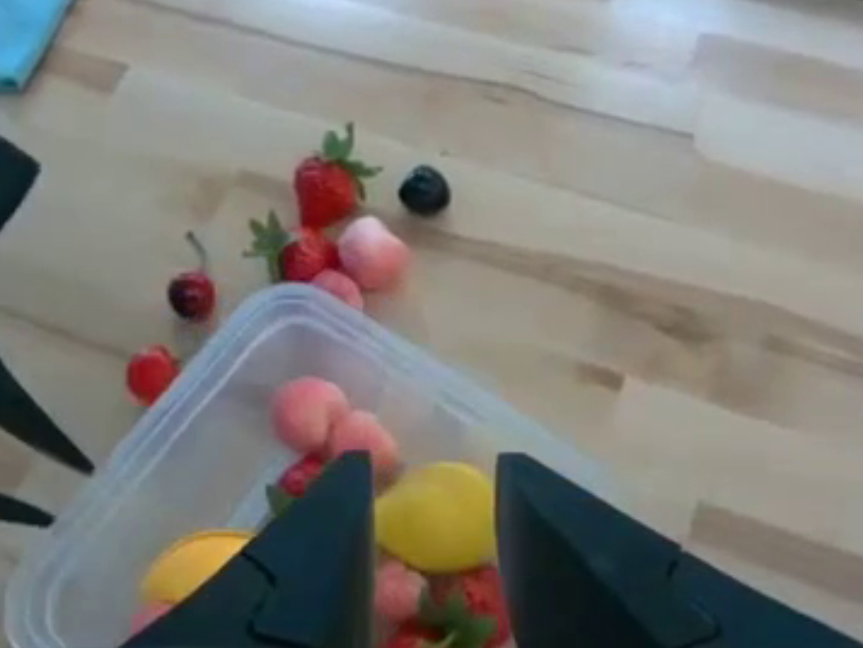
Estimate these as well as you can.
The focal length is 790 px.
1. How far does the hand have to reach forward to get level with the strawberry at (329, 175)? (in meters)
0.295 meters
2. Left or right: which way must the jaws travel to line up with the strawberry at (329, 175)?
left
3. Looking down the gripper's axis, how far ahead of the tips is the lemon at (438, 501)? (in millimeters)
167 millimeters
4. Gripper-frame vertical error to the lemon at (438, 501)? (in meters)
down 0.103 meters
